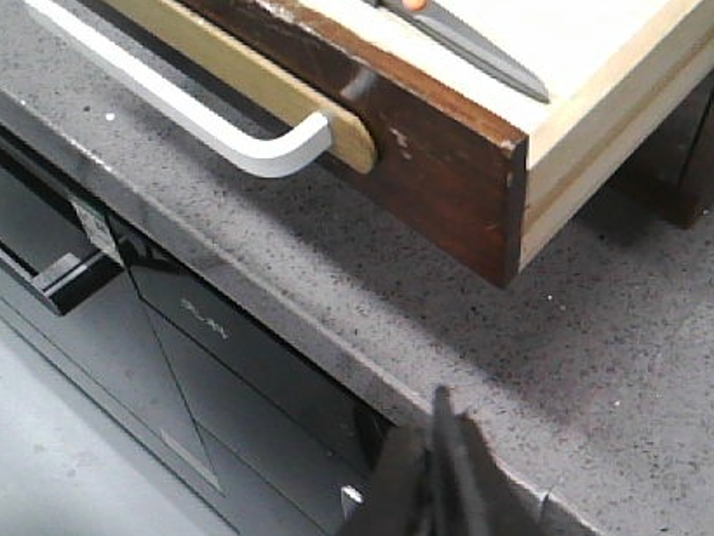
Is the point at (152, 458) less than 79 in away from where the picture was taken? yes
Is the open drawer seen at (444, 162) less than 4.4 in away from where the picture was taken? no
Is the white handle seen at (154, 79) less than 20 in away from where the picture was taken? yes
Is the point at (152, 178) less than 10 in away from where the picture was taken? no
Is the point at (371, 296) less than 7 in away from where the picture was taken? no
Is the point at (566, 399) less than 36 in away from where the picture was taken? yes
